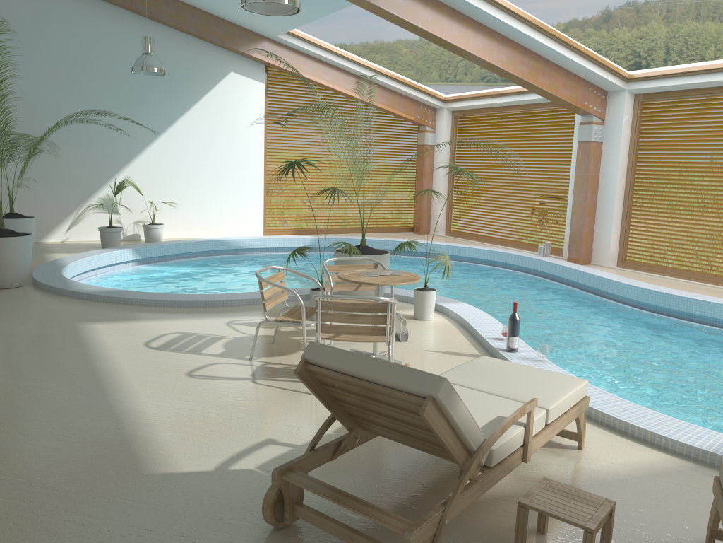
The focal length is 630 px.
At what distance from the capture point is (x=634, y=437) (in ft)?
12.9

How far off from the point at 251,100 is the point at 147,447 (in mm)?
10747

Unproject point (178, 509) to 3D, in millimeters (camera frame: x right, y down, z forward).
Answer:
(-864, 1120, 2952)

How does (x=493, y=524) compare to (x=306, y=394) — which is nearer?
(x=493, y=524)

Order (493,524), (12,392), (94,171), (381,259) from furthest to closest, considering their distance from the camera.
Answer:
(94,171) > (381,259) > (12,392) > (493,524)

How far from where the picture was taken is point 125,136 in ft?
39.7

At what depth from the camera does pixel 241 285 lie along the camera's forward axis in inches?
379

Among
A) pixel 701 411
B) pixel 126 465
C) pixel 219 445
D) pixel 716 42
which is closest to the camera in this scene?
pixel 126 465

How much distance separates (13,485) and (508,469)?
2.42 meters

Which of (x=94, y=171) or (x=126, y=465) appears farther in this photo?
(x=94, y=171)

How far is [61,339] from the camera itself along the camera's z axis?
18.4 feet

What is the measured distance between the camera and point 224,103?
1294 cm

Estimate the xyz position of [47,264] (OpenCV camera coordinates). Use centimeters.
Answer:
(-447, -10, 893)

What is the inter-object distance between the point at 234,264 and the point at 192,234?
1901 millimetres

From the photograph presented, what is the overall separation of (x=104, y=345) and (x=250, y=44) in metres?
8.91

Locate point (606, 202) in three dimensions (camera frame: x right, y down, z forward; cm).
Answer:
(434, -122, 1109)

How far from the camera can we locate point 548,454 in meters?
3.67

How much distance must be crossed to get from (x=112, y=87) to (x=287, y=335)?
26.8 ft

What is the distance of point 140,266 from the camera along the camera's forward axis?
1100cm

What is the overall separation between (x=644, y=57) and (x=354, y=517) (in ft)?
57.9

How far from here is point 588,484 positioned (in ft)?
10.9

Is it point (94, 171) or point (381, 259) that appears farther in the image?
point (94, 171)

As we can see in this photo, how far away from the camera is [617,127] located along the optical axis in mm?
10823
